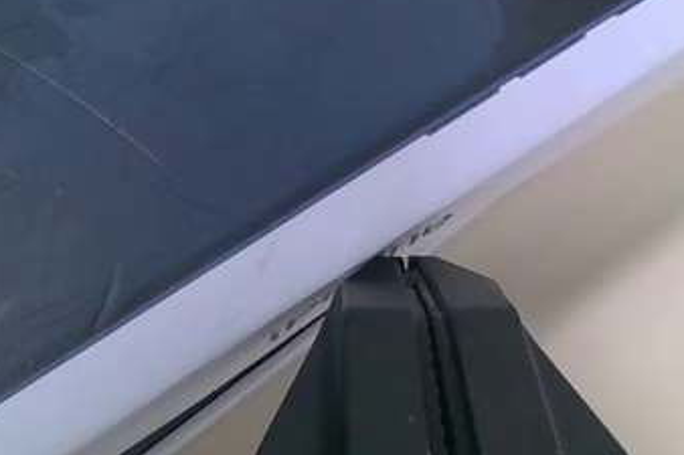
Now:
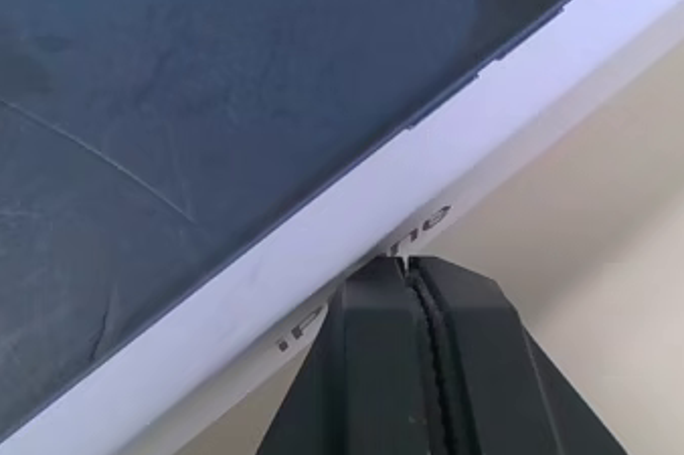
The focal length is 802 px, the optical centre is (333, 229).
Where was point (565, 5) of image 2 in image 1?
[588, 31]
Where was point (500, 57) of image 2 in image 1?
[522, 75]
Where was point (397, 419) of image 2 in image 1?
on the gripper
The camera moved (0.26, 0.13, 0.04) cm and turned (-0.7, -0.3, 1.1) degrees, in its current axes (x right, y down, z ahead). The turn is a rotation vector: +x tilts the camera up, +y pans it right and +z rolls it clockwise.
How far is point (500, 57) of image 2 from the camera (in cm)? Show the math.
Match in image 1: (522, 75)
Lens distortion: small
With the camera's turn undone = (522, 75) rotated by (0.7, 0.3, -1.1) degrees = (524, 61)
Shift in x = 524 - 500 = 24 px
Pixels from centre = 524 - 333 = 191 px
Depth = (focal length * move right - pixels from centre * move ahead) / shift = (802 * 0.26 - 191 * 0.04) / 24 = (208.52 - 7.64) / 24 = 200.88 / 24 = 8.4 cm
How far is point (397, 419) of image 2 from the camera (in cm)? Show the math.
Match in image 1: it moves with the camera, so can't triangulate
Depth ≈ 6.5 cm
